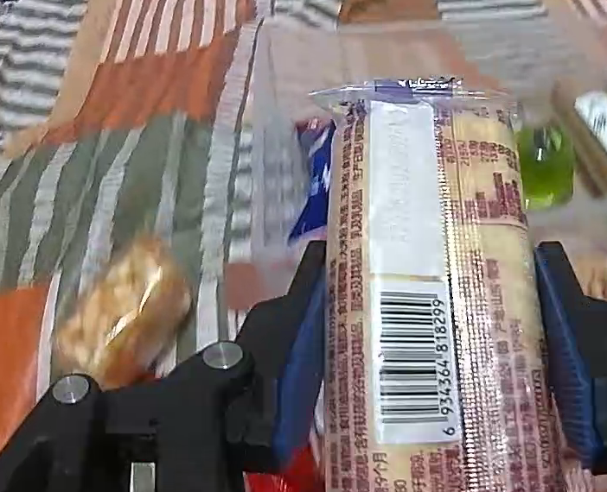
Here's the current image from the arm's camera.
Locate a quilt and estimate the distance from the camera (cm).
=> <110, 47>, 51.0 cm
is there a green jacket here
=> no
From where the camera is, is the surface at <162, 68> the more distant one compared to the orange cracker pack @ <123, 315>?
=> yes
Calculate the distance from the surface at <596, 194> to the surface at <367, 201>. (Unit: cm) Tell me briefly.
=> Roughly 23.2 cm in a straight line.
